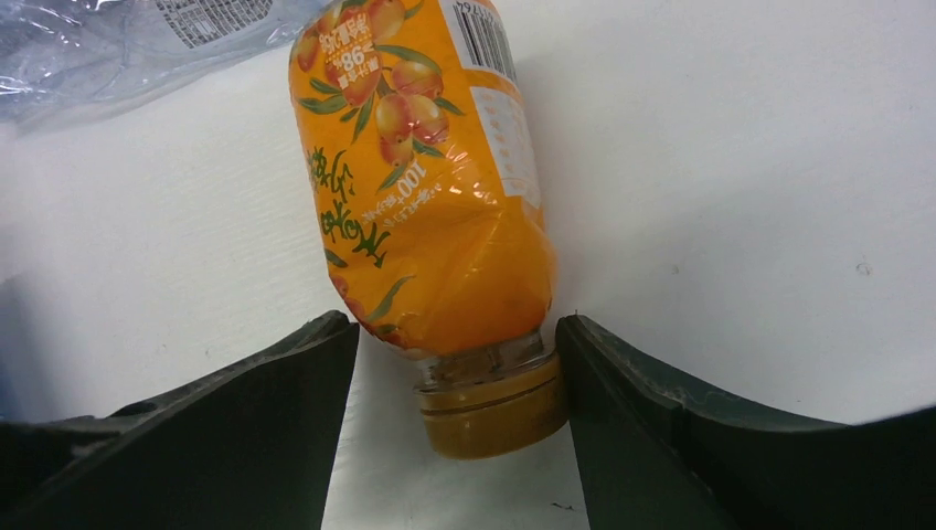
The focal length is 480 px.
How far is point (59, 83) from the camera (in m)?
0.176
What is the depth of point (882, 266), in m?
0.145
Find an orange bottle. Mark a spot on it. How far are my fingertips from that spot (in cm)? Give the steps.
Where the fingertips would meet: at (454, 323), depth ≈ 14.9 cm
Orange bottle: at (431, 199), depth ≈ 10.7 cm
Forward = object depth − fingertip depth = 10.7 − 14.9 = -4.2 cm
Right of the fingertips ≈ -0.4 cm
Down from the fingertips ≈ -3.3 cm
Total distance = √(forward² + right² + down²) = √((-4.2)² + (-0.4)² + (-3.3)²) = 5.4 cm
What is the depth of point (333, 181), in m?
0.118
